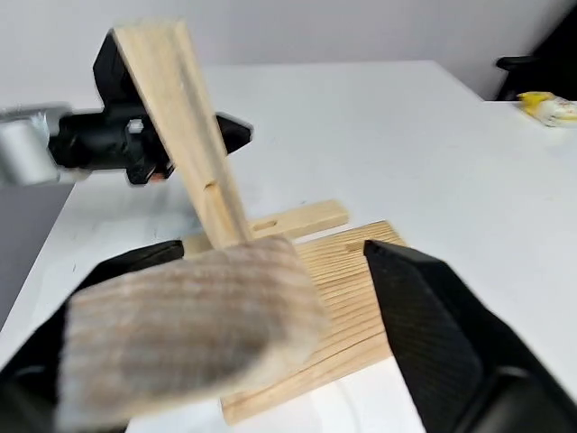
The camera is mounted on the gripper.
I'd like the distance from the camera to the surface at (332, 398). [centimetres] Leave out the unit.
22.2
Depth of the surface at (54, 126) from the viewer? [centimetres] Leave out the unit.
21.1
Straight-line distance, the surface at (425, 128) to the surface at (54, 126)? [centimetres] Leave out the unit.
55.4
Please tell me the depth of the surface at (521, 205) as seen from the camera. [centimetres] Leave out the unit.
38.8
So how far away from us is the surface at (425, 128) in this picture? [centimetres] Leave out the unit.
51.7
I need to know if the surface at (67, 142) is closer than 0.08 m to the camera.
no
